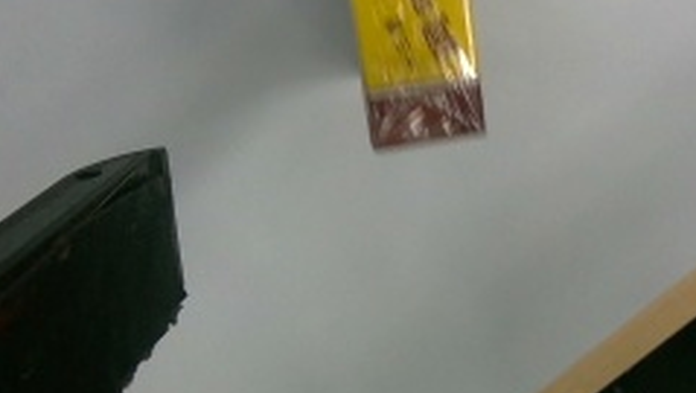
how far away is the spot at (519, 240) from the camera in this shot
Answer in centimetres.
Close to 26.1 centimetres.

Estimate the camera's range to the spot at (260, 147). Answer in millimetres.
252 millimetres or so.

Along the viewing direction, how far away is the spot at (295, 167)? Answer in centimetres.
Approximately 25.4 centimetres.

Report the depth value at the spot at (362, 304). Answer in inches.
Estimated at 10.7 inches.

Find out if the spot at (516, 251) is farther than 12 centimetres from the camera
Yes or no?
yes

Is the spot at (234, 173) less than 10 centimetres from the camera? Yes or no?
no

